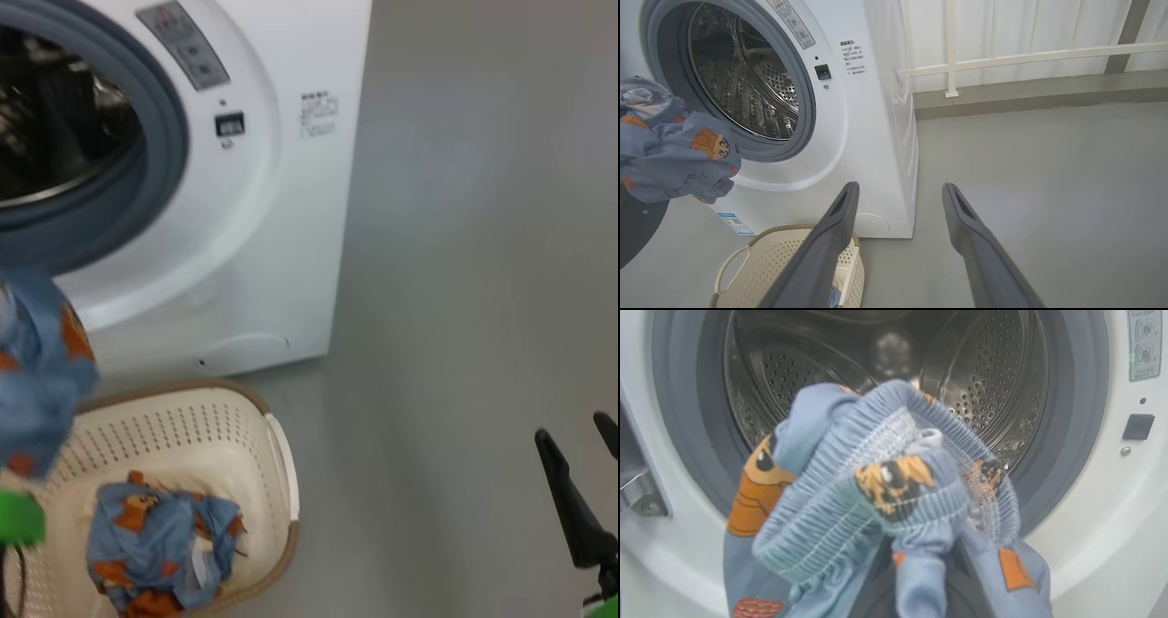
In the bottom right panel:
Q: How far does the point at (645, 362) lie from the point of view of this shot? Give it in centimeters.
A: ~21.5 centimeters
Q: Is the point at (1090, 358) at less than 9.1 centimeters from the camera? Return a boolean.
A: false
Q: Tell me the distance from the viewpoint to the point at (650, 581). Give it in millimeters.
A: ~295 millimeters
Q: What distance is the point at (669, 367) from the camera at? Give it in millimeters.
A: ~217 millimeters
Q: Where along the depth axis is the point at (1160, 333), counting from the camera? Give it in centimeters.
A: ~20.5 centimeters
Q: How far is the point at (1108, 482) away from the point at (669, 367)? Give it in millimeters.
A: ~328 millimeters
